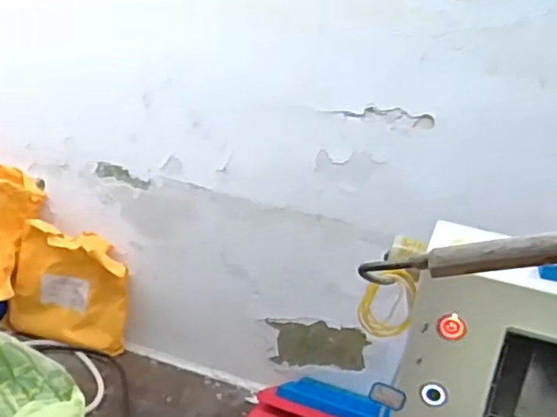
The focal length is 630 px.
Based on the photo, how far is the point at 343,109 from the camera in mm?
733

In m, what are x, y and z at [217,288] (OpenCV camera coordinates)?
(-0.082, 0.107, 0.838)

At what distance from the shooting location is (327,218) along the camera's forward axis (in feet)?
2.516

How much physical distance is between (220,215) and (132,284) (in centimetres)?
17.6

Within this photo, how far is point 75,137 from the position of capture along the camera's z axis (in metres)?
0.854

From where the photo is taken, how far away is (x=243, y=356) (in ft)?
2.830

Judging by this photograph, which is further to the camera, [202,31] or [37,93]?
[37,93]

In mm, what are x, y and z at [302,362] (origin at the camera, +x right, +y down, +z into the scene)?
(32, 204, 838)

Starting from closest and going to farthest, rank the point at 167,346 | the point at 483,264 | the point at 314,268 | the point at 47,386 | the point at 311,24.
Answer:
the point at 483,264
the point at 47,386
the point at 311,24
the point at 314,268
the point at 167,346

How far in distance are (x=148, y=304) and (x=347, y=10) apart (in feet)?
1.556

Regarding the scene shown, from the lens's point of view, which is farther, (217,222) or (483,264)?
(217,222)

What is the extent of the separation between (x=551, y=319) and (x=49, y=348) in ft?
2.278

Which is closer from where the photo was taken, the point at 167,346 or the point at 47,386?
the point at 47,386

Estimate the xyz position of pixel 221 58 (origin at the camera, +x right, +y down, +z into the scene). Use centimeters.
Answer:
(-6.9, -18.1, 75.9)

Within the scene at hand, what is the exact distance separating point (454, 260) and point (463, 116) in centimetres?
36.7

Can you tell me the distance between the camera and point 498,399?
1.554ft

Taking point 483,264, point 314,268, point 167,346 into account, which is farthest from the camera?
point 167,346

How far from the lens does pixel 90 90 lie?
2.718 feet

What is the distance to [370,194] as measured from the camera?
74.0 cm

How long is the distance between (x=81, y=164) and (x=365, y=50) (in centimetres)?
41.6

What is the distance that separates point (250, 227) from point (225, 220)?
0.034m

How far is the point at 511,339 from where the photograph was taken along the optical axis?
1.505 ft

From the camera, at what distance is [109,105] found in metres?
0.825
